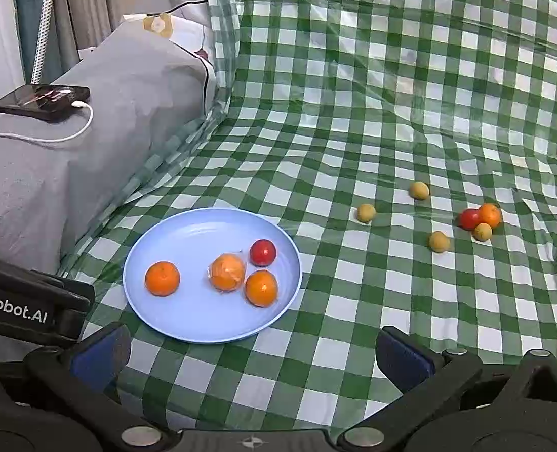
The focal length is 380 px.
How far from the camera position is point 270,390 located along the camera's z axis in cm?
32.9

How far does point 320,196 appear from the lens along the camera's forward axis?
1.816 ft

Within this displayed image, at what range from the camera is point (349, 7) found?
2.107ft

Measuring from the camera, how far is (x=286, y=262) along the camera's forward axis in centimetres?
43.1

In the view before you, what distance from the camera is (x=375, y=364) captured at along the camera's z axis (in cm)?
34.8

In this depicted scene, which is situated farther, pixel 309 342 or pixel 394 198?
pixel 394 198

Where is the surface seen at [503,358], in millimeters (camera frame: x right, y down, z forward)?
(249, 142, 345)

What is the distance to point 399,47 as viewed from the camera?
648 millimetres

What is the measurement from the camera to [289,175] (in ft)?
1.869

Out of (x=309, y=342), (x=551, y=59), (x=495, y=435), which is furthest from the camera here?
(x=551, y=59)

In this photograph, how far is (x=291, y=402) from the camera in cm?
32.1

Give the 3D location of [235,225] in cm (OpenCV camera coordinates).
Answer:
(-5.5, -0.1, 47.8)

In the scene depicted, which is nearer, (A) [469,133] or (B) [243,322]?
(B) [243,322]

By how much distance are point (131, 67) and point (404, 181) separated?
1.542ft

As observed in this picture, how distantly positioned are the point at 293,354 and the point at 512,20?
2.326ft

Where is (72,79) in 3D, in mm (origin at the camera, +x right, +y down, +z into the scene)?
(-314, -231, 491)

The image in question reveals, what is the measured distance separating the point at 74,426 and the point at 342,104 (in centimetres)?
71.7

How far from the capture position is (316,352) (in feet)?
1.182

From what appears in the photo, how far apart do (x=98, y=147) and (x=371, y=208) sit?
0.375 m

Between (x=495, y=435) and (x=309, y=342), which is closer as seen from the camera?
(x=495, y=435)

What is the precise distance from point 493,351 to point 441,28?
0.575 metres

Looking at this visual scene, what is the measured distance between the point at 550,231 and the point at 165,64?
26.83 inches

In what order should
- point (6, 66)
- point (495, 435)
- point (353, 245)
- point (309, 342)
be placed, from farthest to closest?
point (6, 66), point (353, 245), point (309, 342), point (495, 435)
